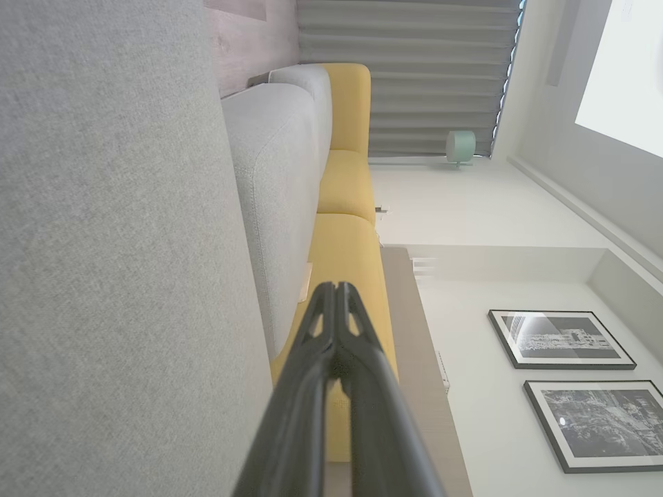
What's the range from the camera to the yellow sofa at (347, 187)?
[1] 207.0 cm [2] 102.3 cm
[1]

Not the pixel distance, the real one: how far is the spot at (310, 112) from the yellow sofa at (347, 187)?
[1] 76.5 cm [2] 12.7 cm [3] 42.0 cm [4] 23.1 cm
[1]

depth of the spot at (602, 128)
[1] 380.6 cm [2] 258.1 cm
[2]

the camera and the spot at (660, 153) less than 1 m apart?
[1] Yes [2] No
[2]

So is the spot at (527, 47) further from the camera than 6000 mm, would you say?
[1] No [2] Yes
[1]

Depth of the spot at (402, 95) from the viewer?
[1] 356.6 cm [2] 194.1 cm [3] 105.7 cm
[1]

